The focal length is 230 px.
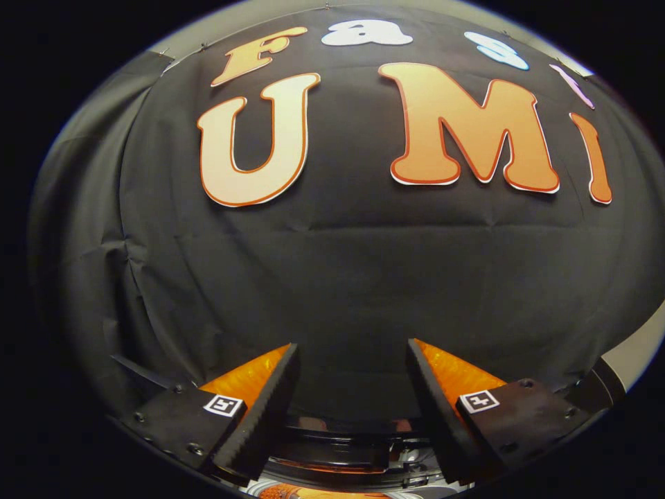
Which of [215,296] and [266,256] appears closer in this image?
[266,256]

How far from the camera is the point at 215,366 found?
2.022 ft

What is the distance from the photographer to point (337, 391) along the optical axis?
0.526 meters

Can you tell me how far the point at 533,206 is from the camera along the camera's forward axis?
0.308 m

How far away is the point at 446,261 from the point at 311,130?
38.0cm

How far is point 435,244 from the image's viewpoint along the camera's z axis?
377 millimetres

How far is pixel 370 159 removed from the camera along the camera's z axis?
36.8 centimetres

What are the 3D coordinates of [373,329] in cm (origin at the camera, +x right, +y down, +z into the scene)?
(8.5, 19.4, 44.8)

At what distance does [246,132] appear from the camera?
402 mm

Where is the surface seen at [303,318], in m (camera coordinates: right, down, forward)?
(-0.068, 0.176, 0.484)

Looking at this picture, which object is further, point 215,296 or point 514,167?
point 215,296

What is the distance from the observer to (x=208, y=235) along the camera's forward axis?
49.5cm

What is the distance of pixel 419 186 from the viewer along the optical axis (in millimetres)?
359

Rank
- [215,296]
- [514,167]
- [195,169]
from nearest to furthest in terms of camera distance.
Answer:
[514,167]
[195,169]
[215,296]

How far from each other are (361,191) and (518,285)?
1.282 ft

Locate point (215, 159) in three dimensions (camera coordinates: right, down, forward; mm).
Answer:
(-272, -239, 434)

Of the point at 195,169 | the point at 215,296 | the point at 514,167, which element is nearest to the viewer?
the point at 514,167

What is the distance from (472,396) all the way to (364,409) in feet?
2.252

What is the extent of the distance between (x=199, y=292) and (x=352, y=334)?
0.451m

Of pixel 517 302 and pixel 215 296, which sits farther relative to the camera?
pixel 215 296

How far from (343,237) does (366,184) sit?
0.118 m

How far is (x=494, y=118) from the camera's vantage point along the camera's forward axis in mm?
284

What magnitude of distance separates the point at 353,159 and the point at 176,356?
795 mm
